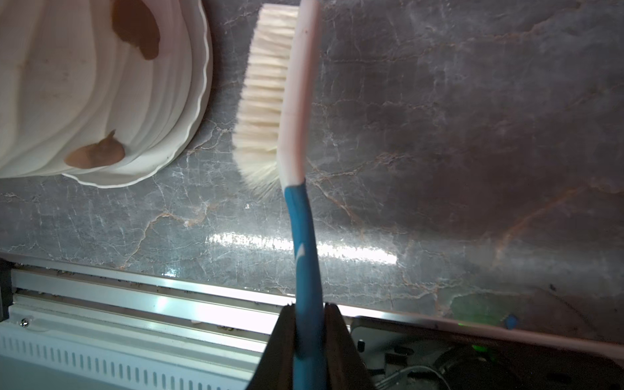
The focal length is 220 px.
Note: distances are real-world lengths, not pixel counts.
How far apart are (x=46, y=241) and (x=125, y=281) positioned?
11.0cm

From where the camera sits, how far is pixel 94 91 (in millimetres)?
120

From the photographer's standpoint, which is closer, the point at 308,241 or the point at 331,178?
the point at 308,241

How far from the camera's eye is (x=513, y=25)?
16.2 centimetres

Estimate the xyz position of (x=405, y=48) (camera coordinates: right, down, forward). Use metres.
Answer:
(0.073, -0.107, 0.175)

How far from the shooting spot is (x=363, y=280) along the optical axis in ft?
0.65

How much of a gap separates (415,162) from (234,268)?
187 mm

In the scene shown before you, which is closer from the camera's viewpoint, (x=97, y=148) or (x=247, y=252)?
(x=97, y=148)

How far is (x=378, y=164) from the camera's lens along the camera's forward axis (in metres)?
0.19

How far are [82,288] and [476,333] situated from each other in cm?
40.6

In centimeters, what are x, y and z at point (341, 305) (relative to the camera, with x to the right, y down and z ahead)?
(2.6, 9.3, 20.4)

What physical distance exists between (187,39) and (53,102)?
9.8 centimetres

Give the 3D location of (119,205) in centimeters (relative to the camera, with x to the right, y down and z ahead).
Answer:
(-20.4, 1.0, 23.1)

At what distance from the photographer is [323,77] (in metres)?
0.19

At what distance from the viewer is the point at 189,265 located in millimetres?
225

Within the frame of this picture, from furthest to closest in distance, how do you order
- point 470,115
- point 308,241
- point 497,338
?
point 497,338 > point 470,115 > point 308,241

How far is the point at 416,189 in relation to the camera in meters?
0.18

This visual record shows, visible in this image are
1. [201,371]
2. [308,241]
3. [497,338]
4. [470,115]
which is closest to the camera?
[308,241]

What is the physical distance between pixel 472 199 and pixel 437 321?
0.10 meters

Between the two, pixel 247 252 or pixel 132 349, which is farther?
pixel 132 349

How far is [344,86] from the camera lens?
0.18 metres

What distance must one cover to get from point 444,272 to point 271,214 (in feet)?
0.50

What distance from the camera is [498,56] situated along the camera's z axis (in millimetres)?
166
